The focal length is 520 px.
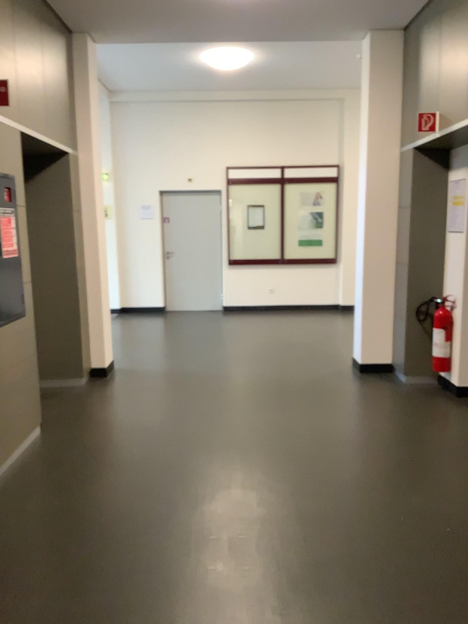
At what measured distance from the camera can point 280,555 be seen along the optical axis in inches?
91.4

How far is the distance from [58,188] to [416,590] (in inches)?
158

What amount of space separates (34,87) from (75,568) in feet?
10.5

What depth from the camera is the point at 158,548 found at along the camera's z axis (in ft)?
7.80

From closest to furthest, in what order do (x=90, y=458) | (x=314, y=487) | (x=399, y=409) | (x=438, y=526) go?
1. (x=438, y=526)
2. (x=314, y=487)
3. (x=90, y=458)
4. (x=399, y=409)

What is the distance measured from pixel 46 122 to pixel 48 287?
53.9 inches

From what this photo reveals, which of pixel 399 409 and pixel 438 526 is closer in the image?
pixel 438 526

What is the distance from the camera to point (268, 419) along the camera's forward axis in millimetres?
3934

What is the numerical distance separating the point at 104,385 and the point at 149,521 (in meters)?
2.35

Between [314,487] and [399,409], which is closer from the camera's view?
[314,487]

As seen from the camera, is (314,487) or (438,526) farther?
(314,487)

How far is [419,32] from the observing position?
424 cm

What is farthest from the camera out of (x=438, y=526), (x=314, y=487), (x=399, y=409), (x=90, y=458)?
(x=399, y=409)

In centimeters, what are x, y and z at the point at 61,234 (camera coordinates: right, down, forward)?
(-152, -67, 459)

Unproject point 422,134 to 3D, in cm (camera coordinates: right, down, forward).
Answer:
(145, -136, 406)

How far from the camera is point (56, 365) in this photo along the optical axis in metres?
4.62

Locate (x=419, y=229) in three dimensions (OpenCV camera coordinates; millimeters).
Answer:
(1607, -706, 4574)

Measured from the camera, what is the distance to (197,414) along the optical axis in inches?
159

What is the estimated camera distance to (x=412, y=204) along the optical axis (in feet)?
14.9

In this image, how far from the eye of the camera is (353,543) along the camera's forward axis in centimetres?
240

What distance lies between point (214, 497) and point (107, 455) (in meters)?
0.88

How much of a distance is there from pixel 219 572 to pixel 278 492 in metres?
0.72

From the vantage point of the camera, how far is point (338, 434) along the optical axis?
12.0 feet
